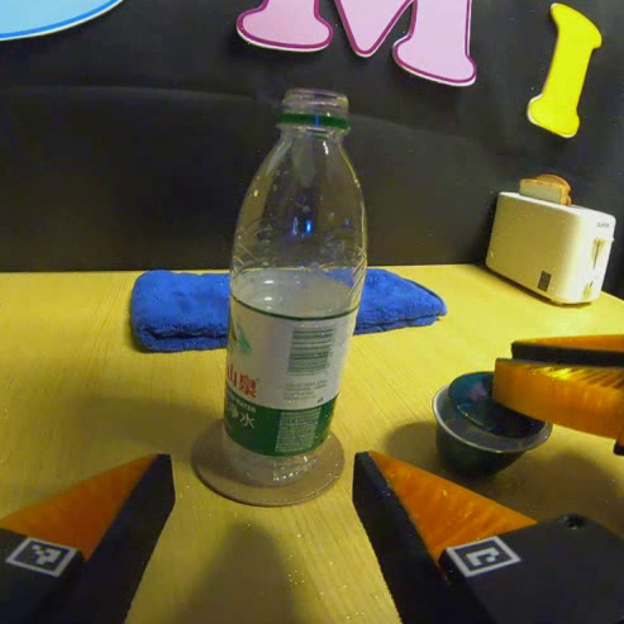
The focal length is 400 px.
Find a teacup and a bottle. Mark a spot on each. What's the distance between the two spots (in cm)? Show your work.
Teacup: pixel (484, 429), depth ≈ 18.1 cm
Bottle: pixel (294, 299), depth ≈ 15.6 cm
Difference across the image ≈ 13.9 cm
Depth difference = 18.1 - 15.6 = 2.5 cm
Straight-line distance = √(difference across the image² + depth difference²) = √(13.9² + 2.5²) = 14.1 cm
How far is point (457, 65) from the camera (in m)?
0.431
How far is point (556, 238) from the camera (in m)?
0.476
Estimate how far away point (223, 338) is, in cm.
36.2
